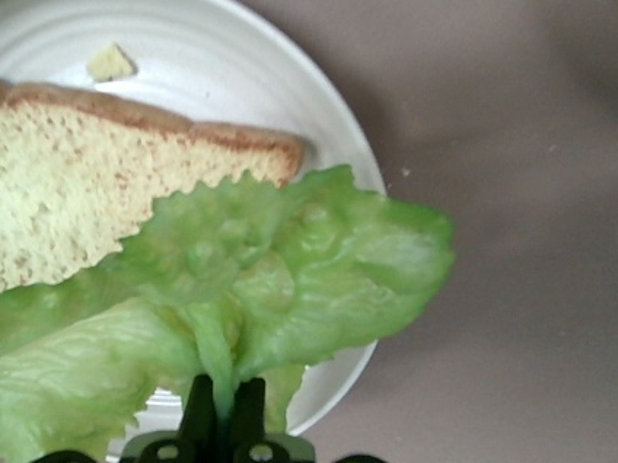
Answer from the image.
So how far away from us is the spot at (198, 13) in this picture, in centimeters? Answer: 17.9
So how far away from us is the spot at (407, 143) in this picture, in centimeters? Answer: 20.7
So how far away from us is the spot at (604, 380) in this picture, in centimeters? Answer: 23.7
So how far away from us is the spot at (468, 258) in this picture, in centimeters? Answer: 22.3
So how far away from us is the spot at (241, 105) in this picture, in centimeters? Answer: 19.6
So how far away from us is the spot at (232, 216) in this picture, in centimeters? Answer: 15.9
